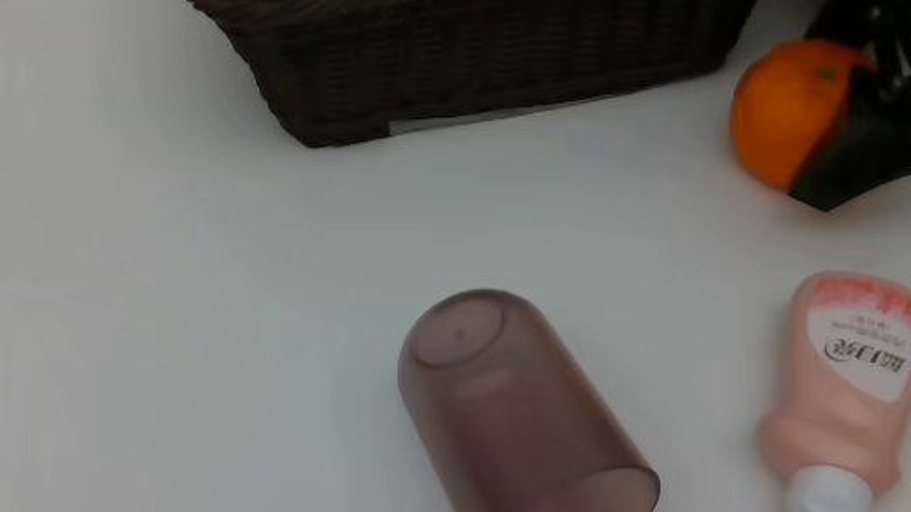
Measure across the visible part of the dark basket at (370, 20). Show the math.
Physical size ≈ 23.8 cm
Edge pixels: (221, 28), (741, 28)
Apparent size = 741 - 221 = 520 px
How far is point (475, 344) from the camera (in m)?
0.361
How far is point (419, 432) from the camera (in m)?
0.377
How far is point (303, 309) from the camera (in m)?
0.440
